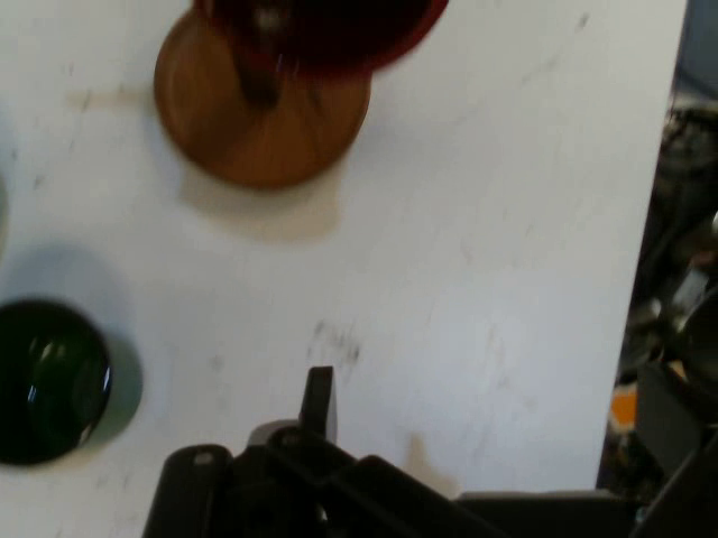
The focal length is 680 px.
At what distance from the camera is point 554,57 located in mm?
489

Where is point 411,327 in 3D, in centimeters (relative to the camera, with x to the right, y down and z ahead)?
(3.4, 4.0, 45.3)

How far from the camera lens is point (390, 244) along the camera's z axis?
46.4 cm

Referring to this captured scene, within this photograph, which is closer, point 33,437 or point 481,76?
point 33,437

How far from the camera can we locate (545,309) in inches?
17.85

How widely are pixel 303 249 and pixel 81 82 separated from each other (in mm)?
203

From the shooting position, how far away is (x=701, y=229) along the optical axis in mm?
877

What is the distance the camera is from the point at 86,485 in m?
0.437

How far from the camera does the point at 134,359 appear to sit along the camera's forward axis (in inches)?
17.81

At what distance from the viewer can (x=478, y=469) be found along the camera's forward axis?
1.424 feet

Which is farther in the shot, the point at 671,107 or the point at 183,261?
the point at 671,107

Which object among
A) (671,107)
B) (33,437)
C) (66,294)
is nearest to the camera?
(33,437)

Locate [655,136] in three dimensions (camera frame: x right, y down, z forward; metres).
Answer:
(0.206, -0.092, 0.477)

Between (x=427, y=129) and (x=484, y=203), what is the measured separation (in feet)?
0.218

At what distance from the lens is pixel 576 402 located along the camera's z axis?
0.441 meters

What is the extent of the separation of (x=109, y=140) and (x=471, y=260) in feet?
0.878

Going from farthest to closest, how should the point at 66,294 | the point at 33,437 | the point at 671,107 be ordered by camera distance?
1. the point at 671,107
2. the point at 66,294
3. the point at 33,437

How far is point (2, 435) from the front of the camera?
0.393 m

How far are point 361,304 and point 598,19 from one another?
0.883 feet

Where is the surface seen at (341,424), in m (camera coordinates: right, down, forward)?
(-0.012, 0.102, 0.441)

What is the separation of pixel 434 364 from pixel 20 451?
25.0 centimetres

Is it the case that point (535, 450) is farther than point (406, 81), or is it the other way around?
point (406, 81)

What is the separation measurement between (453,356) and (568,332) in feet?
0.254
